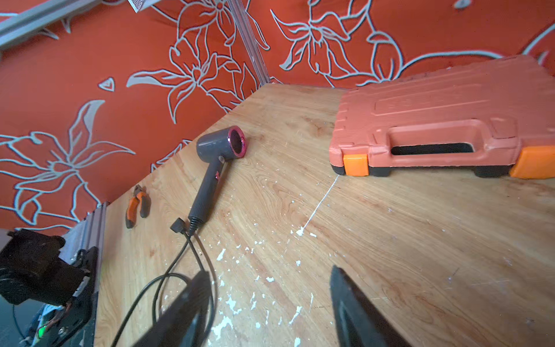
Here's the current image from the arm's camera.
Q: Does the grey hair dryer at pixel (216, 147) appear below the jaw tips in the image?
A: Nope
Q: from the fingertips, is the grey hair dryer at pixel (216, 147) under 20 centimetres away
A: Nope
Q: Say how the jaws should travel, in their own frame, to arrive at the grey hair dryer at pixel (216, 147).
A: Left by 14.0 centimetres; down by 8.0 centimetres; forward by 38.4 centimetres
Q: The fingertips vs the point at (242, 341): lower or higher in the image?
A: Higher
